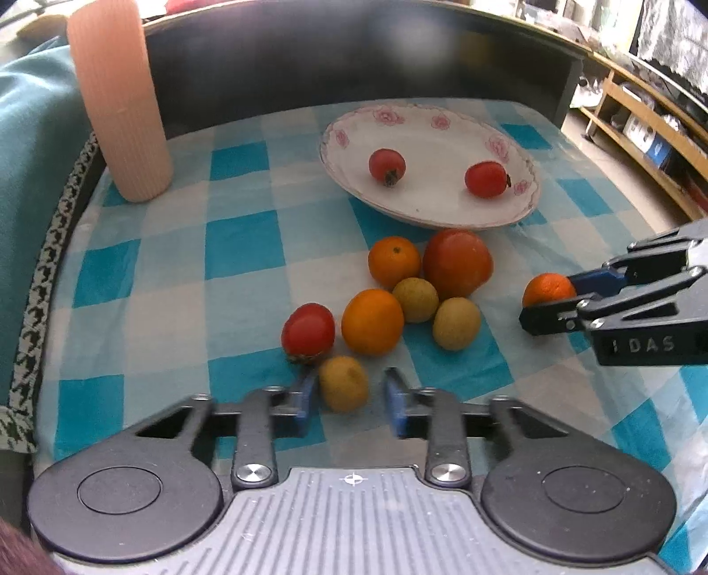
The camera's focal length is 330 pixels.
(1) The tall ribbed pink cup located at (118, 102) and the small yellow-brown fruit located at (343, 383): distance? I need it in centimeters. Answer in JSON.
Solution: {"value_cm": 24.6}
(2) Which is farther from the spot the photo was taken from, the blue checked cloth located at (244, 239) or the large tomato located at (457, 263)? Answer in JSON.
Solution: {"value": "blue checked cloth"}
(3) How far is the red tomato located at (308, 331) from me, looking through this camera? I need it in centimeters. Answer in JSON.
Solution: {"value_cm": 15.9}
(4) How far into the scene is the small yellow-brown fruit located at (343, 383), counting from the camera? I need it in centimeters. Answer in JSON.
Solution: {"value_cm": 14.6}
